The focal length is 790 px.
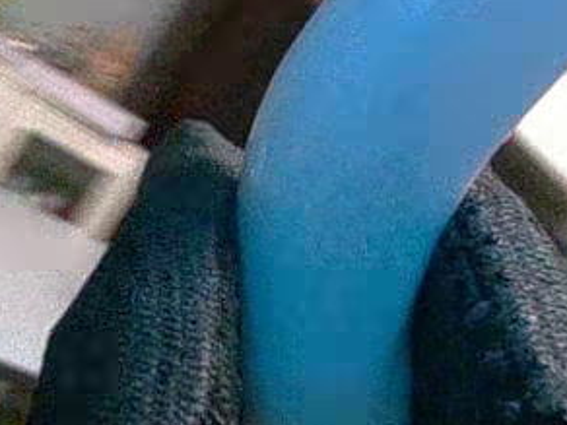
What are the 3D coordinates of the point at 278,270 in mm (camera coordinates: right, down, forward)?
(-1, 5, 76)

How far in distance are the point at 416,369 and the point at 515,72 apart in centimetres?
2.9

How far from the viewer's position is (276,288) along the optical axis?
77mm

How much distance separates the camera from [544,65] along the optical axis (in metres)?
0.070

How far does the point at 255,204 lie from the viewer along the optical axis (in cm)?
7.8

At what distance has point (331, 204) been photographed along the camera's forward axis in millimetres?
73

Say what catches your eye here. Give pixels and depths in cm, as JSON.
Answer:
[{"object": "blue dustpan handle", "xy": [459, 37], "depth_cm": 6.8}]

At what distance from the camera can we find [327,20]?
0.243 ft

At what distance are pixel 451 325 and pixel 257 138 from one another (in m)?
0.026

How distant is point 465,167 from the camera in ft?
0.239

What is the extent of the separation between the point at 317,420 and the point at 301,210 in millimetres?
21

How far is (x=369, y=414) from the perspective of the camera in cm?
8.1

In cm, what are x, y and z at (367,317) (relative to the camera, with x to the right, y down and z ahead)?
(0.8, 1.0, 7.6)

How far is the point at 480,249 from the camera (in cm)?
7.4
